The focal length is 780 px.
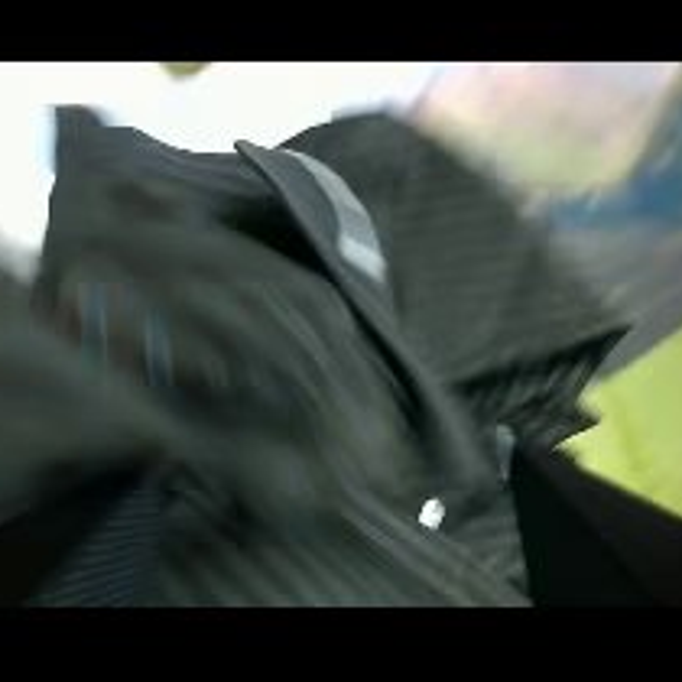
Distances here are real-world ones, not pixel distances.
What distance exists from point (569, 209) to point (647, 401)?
0.430ft

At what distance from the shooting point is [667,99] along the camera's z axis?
54.4 cm

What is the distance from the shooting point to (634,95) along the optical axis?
1.755 ft

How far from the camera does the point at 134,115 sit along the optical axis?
1.378 feet

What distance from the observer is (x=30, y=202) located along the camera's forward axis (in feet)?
1.284

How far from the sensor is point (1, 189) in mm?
389

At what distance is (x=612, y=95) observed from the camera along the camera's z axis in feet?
1.734

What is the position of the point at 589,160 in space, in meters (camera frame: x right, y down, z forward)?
(0.162, -0.118, 0.514)

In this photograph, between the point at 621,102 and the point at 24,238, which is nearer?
the point at 24,238

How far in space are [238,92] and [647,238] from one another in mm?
281

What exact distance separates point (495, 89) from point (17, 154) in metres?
0.291

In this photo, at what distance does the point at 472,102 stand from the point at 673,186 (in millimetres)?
154

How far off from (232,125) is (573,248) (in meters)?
0.226

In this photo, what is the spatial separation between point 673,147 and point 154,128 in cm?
34.8

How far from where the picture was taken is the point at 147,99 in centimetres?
42.5

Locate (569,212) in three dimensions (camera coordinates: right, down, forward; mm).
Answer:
(146, -82, 503)

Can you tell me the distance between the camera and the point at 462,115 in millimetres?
489

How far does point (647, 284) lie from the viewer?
20.21 inches

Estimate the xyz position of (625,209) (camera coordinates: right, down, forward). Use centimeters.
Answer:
(18.6, -8.6, 51.7)
